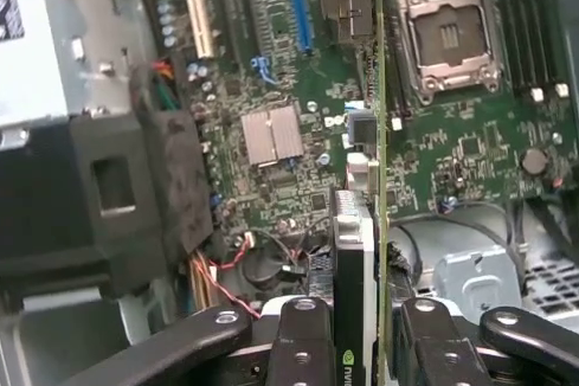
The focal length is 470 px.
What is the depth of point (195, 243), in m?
0.327
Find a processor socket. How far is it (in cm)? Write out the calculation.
Position in the image: (449, 36)
Endpoints: (404, 44), (493, 28)
Size in pixels = √((493 - 404)² + (44 - 28)²) = 90 px
Actual size ≈ 7.5 cm
Depth = focal length · actual size / size in pixels = 470 · 7.5 / 90 = 39.2 cm
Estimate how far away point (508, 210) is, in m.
0.400
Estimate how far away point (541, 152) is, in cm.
38.2
